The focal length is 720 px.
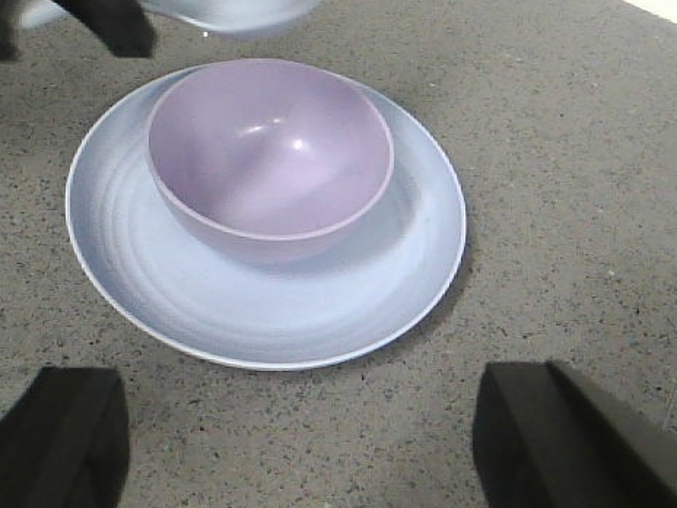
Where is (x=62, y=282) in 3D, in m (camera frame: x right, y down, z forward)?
(-0.148, 0.015, 0.386)

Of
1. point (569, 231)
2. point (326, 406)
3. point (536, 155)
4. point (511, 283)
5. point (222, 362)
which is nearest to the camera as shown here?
point (222, 362)

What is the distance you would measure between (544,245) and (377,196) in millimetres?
133

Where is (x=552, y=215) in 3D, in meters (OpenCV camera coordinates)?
(0.136, -0.025, 0.471)

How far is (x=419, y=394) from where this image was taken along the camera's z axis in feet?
1.24

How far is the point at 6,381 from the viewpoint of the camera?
348mm

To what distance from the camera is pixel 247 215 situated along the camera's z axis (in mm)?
416

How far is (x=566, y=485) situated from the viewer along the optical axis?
9.3cm

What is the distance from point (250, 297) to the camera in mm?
390

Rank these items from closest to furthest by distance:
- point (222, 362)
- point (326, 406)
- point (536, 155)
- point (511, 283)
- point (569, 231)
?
point (222, 362)
point (326, 406)
point (511, 283)
point (569, 231)
point (536, 155)

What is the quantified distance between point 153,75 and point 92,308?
7.59 inches

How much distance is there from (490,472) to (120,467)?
55mm

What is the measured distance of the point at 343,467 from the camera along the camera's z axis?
13.69 inches

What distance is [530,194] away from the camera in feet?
1.58

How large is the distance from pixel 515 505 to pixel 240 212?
1.077ft

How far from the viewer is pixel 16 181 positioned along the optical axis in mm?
424

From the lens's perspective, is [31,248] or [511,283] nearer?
[31,248]

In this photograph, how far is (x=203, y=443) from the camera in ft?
1.13

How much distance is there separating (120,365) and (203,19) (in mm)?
173

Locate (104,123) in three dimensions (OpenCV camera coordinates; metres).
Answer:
(-0.139, -0.077, 0.423)

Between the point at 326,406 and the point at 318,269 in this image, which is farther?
the point at 318,269

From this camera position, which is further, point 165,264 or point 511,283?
point 511,283

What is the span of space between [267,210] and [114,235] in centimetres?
8.7
